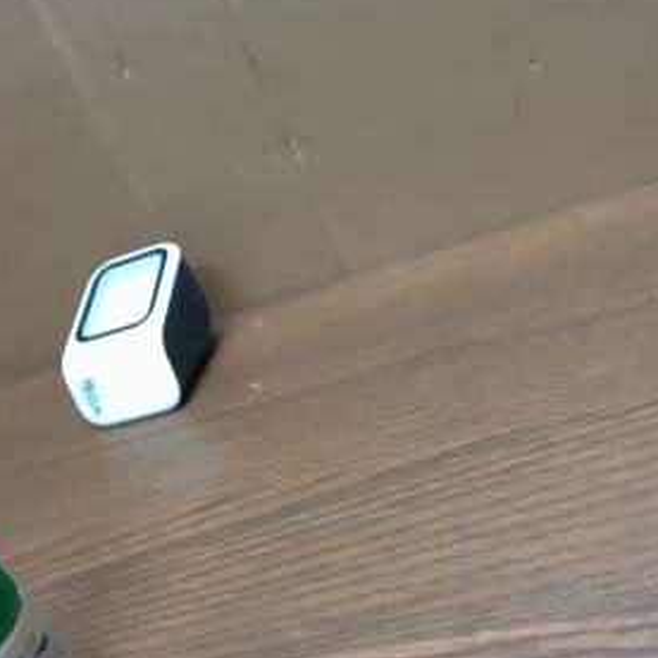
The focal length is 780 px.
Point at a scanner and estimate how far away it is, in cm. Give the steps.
Pixel: (132, 334)
Edges: (62, 361), (209, 312)
Size in the image = sqrt((209 - 62)^2 + (361 - 312)^2) = 155 px
True size: about 11.9 cm
Distance from the camera = focal length * true size / size in the image = 780 * 11.9 / 155 = 59.9 cm
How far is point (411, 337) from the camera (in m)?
0.526
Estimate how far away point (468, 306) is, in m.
0.531
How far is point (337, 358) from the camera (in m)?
0.539
